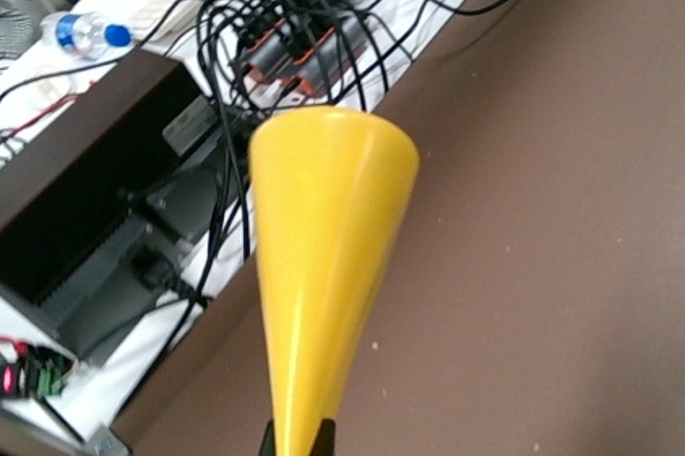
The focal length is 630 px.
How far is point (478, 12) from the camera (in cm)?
62.6
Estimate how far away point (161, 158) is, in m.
0.542
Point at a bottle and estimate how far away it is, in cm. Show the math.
Position in the image: (83, 36)
Endpoints: (86, 13), (86, 57)
Apparent size = 57 − 13 = 44 px
Real size ≈ 6.2 cm
Distance = focal length × real size ÷ apparent size = 630 × 6.2 ÷ 44 = 88.8 cm
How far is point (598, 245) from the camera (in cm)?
41.7
